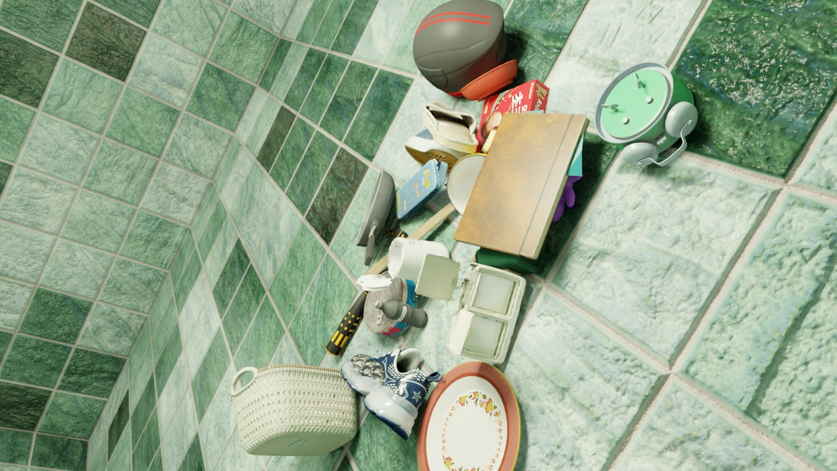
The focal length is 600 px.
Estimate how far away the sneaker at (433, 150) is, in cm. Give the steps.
Opposite edges: (409, 138), (454, 165)
Actual size across the view: about 10.6 cm
Apparent size = sqrt((454 - 409)^2 + (165 - 138)^2) = 52 px
Depth = focal length * actual size / apparent size = 600 * 10.6 / 52 = 122.3 cm
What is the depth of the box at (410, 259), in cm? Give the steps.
Opposite edges: (363, 290), (437, 242)
Actual size across the view: about 16.5 cm
Apparent size = sqrt((437 - 363)^2 + (290 - 242)^2) = 88 px
Depth = focal length * actual size / apparent size = 600 * 16.5 / 88 = 112.5 cm
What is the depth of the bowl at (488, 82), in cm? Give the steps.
Opposite edges: (462, 95), (517, 63)
Actual size across the view: about 12.2 cm
Apparent size = sqrt((517 - 462)^2 + (95 - 63)^2) = 64 px
Depth = focal length * actual size / apparent size = 600 * 12.2 / 64 = 114.4 cm
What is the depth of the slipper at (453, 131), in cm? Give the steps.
Opposite edges: (422, 119), (477, 140)
Actual size across the view: about 11.5 cm
Apparent size = sqrt((477 - 422)^2 + (140 - 119)^2) = 59 px
Depth = focal length * actual size / apparent size = 600 * 11.5 / 59 = 116.9 cm
